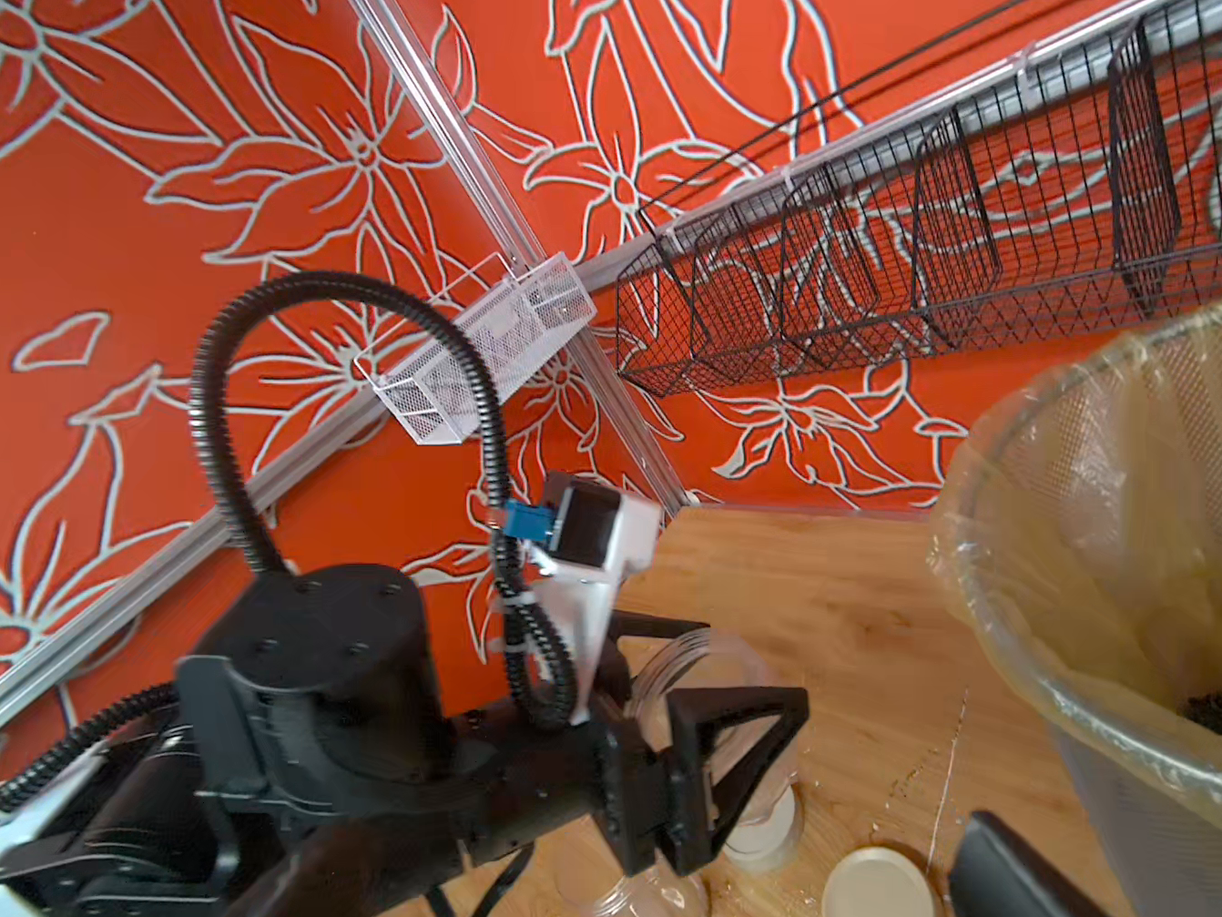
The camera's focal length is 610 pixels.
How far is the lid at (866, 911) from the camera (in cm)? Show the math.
True size: about 8.0 cm
Edge pixels: (822, 911), (936, 911)
Apparent size = 936 - 822 = 114 px
Depth = focal length * true size / apparent size = 610 * 8.0 / 114 = 42.8 cm
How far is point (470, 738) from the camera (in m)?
0.262
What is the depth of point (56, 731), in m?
0.593
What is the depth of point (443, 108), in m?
0.796
